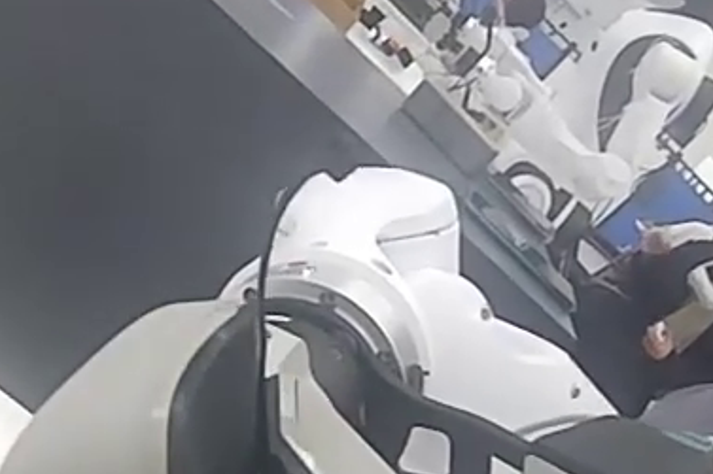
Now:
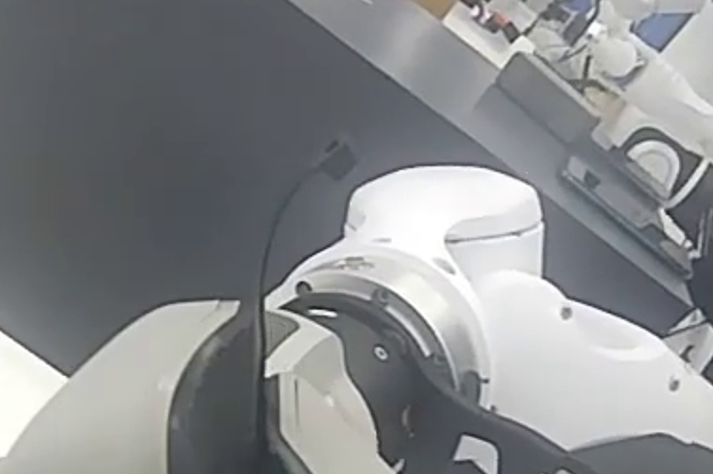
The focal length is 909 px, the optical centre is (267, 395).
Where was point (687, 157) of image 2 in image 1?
[558, 193]
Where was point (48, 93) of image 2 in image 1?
out of view
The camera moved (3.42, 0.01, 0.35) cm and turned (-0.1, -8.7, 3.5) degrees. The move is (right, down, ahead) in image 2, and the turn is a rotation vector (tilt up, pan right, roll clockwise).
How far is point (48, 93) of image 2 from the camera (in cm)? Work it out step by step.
Match in image 1: out of view, so can't triangulate
Depth by eye ~ 83.2 cm
